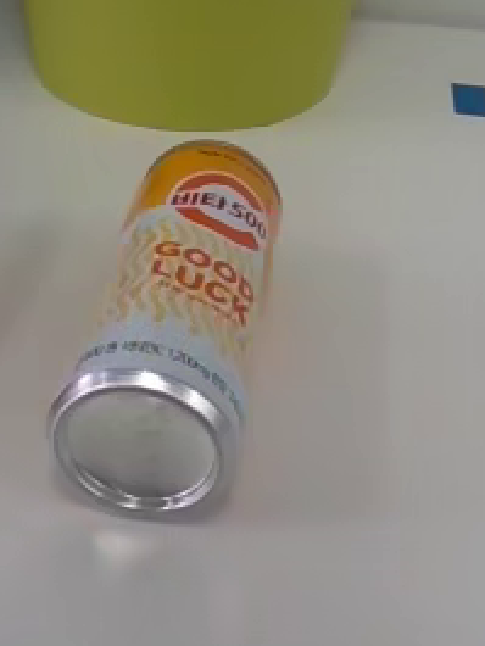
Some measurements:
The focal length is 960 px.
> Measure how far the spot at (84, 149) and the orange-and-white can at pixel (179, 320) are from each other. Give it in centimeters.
~21.0 centimeters
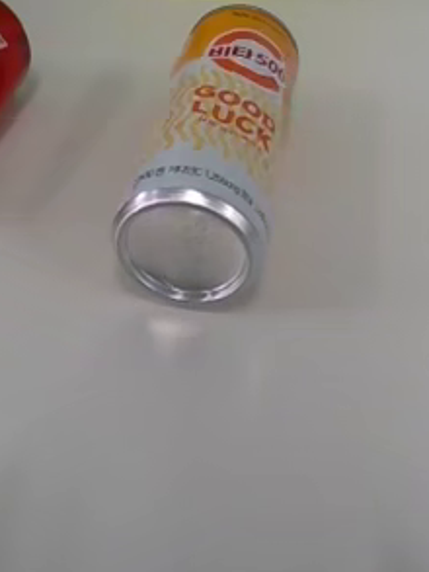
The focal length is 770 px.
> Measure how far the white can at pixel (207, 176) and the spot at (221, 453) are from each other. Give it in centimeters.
~8.6 centimeters
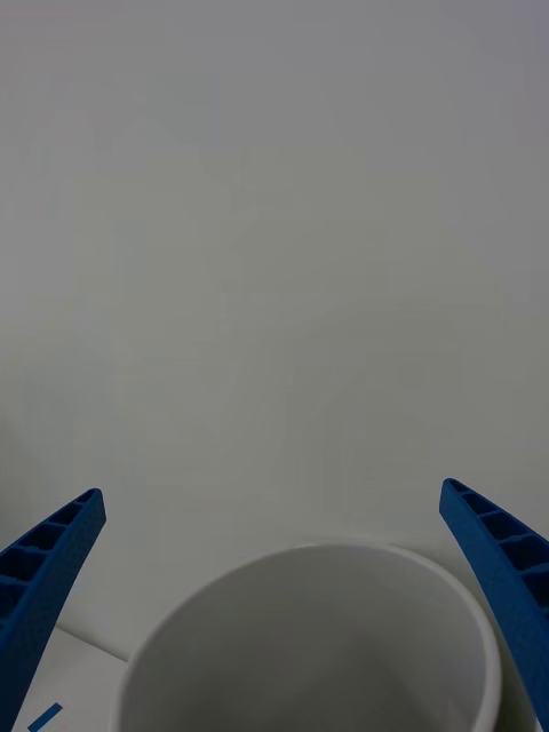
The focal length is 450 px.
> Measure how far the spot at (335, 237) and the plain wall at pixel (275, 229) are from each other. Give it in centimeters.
~5.0 centimeters
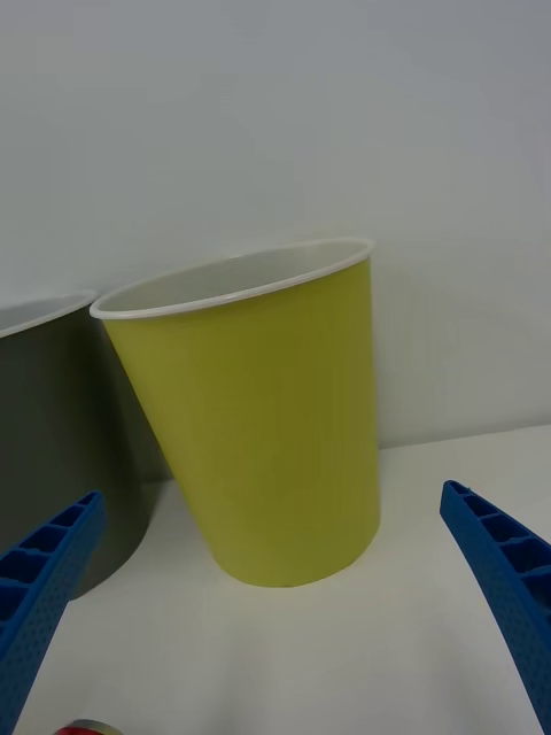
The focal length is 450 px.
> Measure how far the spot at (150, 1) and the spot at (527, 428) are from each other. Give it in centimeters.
~51.4 centimeters
